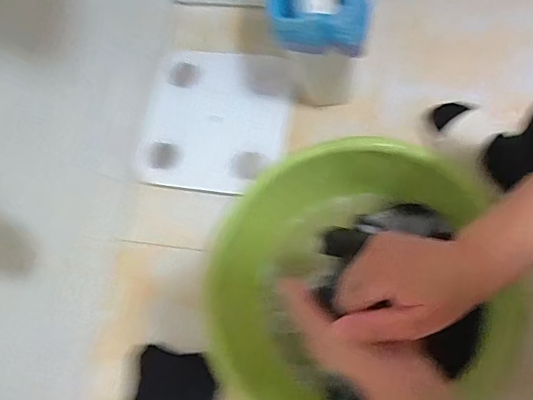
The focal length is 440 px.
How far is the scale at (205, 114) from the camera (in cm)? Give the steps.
Edges: (144, 122), (290, 122)
Physical size ≈ 28.8 cm
Apparent size = 290 − 144 = 146 px
Depth = focal length × physical size / apparent size = 440 × 28.8 / 146 = 86.8 cm
